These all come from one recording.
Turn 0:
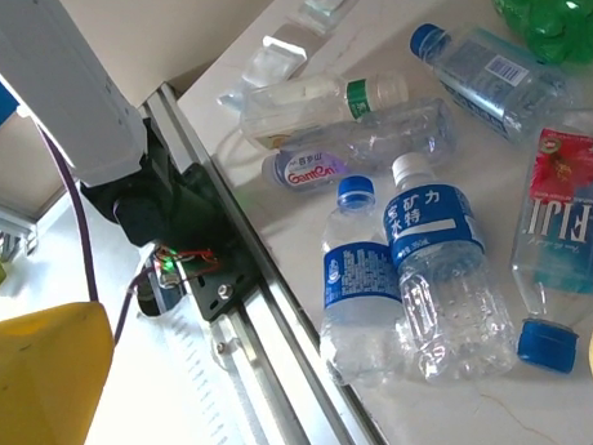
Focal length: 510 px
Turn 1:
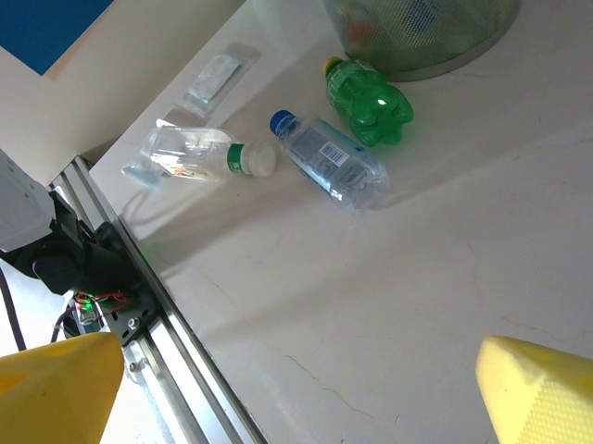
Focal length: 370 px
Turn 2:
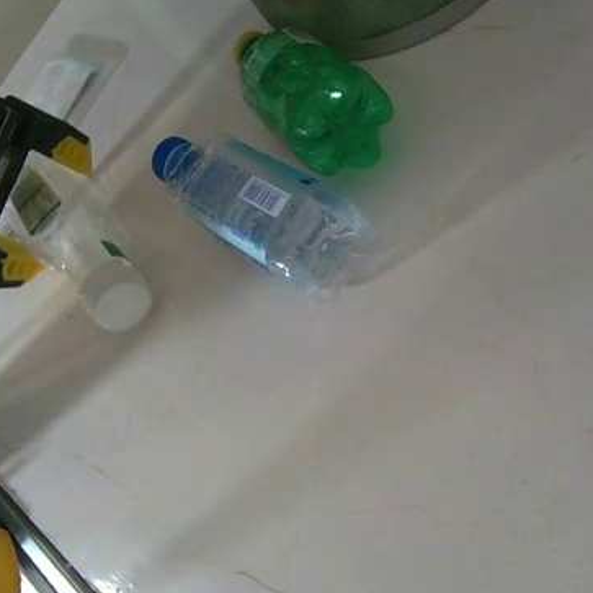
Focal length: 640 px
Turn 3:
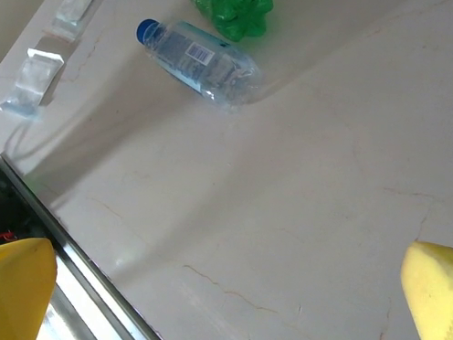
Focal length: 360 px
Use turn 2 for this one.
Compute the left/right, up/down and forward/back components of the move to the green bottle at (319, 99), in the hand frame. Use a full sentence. The hand-frame displacement from the fingertips to the green bottle at (319, 99) is 4 millimeters to the left, 30 millimeters up and 299 millimeters forward.
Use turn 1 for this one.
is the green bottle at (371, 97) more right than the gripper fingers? yes
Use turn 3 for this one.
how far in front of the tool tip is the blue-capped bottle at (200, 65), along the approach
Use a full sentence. The forward offset of the blue-capped bottle at (200, 65) from the gripper's fingertips along the gripper's pointing direction is 262 millimeters.
